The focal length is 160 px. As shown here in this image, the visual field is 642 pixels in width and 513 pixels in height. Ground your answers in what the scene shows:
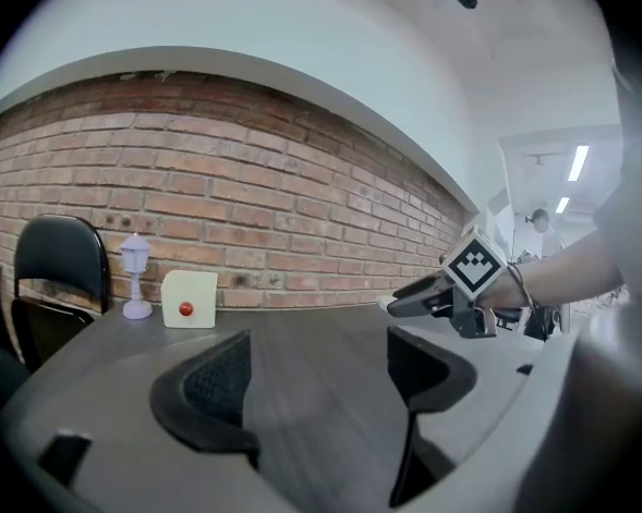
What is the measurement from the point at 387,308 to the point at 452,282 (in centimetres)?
11.7

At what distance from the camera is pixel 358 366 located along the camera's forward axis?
0.285m

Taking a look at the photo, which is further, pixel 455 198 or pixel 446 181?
pixel 455 198

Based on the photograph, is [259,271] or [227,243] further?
[259,271]

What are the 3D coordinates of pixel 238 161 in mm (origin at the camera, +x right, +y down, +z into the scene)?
(-233, -265, 392)

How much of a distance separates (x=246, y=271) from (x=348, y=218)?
382 mm

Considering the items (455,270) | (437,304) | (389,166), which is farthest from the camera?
(389,166)

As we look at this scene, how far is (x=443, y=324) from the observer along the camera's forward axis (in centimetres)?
50.2

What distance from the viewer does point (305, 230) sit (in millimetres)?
509

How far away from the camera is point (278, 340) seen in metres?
0.339

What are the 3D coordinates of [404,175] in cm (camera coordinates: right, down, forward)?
(41.0, -39.3, 70.0)

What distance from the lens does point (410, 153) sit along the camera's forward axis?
591mm

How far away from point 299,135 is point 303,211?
25.7 cm

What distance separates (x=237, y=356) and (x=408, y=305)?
247 mm

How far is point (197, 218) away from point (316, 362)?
1.459ft

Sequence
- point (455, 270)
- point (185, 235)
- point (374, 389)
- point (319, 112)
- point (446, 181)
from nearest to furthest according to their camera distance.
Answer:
point (455, 270)
point (374, 389)
point (185, 235)
point (319, 112)
point (446, 181)

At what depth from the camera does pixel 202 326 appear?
30.8 cm

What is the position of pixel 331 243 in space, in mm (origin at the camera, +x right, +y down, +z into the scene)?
(37, -45, 558)

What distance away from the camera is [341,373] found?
264 millimetres

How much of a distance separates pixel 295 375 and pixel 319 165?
1.876ft

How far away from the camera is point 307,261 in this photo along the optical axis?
1.719 feet

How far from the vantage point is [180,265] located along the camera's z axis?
35.7 cm

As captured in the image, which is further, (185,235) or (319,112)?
(319,112)
